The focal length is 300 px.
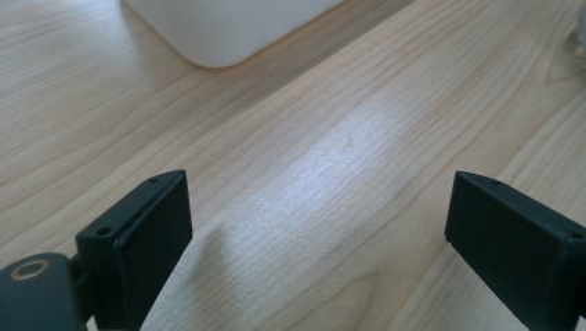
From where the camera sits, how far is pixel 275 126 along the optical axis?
14.3cm

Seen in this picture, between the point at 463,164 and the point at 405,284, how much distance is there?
0.061 m

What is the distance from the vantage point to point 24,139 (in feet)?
0.460

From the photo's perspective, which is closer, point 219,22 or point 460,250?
point 460,250

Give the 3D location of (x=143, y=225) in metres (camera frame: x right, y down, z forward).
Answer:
(-0.034, 0.014, 0.068)

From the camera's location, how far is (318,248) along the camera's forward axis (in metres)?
0.114

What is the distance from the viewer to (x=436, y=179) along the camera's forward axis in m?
0.128

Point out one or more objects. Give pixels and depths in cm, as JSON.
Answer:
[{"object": "tub", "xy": [223, 28], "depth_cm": 12.9}]

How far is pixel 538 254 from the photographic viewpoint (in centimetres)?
6.4

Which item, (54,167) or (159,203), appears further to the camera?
(54,167)

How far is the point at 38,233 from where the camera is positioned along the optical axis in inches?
4.66

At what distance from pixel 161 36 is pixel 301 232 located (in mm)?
142

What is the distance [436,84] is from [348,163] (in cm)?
6.8

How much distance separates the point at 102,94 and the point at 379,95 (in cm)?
14.2

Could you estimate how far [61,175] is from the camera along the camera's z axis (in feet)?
0.429

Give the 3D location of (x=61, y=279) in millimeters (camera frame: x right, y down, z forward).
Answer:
(-42, 21, 55)

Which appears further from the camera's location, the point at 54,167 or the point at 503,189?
the point at 54,167

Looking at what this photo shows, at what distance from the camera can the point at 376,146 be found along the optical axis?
0.450 feet
